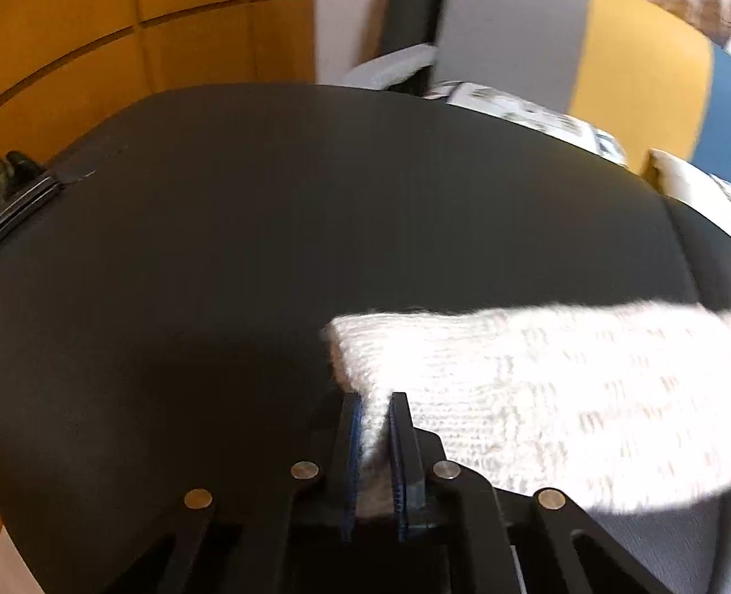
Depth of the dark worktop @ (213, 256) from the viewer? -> The camera sees the dark worktop @ (213, 256) at a depth of 0.21 m.
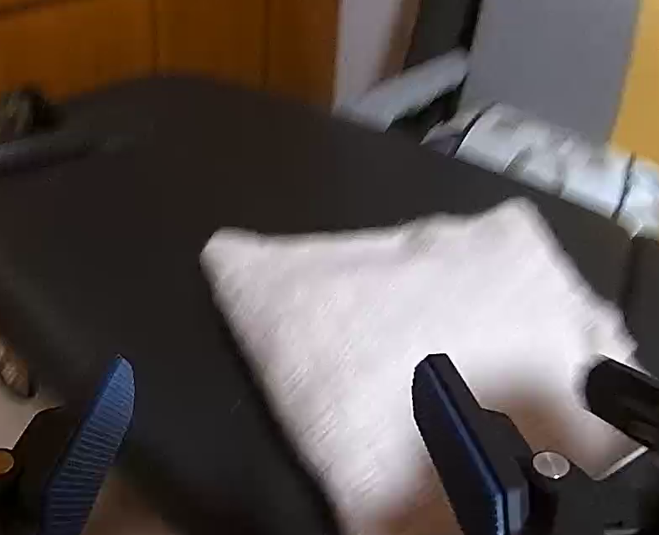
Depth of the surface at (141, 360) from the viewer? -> The camera sees the surface at (141, 360) at a depth of 0.34 m.
